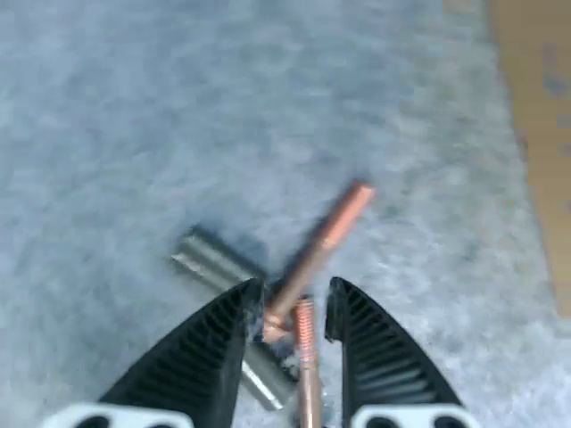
Q1. Let me know the depth of the grey sleeve @ (209, 261). Measure in m.
A1. 0.164 meters or so.

Q2. Which sits further from the lens, the spot at (514, 37) or the spot at (87, 377)?
A2. The spot at (87, 377) is more distant.

Q3. Say how far the spot at (307, 83) is from the spot at (38, 33). Measure in m.
A3. Best guess: 0.097 meters.

Q4. Which of the spot at (193, 21) or the spot at (430, 236) is the shorter distance from the camera?
A4. It looks like the spot at (193, 21) is nearer.

Q5. Need depth of the spot at (307, 83) from the camera. Measure in m.
A5. Around 0.154 meters.

